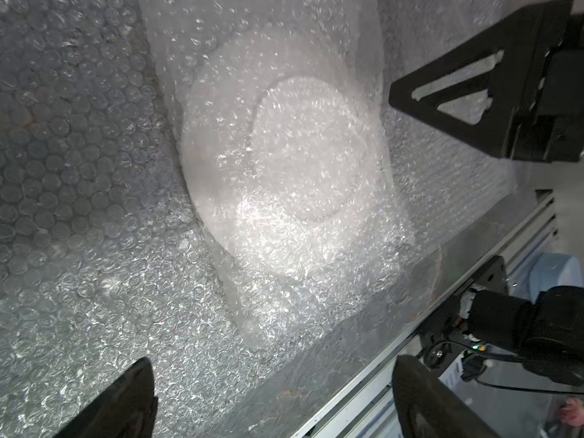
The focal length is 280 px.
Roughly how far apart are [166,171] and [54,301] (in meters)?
0.101

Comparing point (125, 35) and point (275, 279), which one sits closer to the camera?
point (125, 35)

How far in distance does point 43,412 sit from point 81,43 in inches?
8.35

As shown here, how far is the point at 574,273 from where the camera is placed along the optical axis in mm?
528

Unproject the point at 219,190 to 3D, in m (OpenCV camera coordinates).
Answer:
(-0.057, -0.020, 0.212)

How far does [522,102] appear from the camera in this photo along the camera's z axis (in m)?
0.159

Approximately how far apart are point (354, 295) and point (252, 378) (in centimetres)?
12.4

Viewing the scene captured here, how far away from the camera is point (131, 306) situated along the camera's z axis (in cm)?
18.2

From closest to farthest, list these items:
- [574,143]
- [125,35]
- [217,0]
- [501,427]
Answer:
1. [574,143]
2. [125,35]
3. [217,0]
4. [501,427]

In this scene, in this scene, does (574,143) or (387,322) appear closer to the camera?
(574,143)

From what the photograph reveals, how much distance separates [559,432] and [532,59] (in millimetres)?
787

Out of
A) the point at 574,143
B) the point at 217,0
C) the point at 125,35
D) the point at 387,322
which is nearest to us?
the point at 574,143

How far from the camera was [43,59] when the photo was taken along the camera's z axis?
0.156m

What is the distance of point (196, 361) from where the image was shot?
0.207 meters

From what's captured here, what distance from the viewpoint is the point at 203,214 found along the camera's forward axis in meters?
0.206

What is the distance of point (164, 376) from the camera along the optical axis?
0.195m

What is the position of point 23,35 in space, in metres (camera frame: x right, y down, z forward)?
(-0.153, -0.098, 0.151)

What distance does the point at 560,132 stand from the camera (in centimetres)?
15.3

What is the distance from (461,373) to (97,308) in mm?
462

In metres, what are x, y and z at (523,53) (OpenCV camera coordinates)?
(0.121, -0.081, 0.156)

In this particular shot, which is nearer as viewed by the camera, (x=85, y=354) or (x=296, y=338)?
(x=85, y=354)

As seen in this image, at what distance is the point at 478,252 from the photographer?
421 mm

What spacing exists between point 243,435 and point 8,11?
1.028 ft
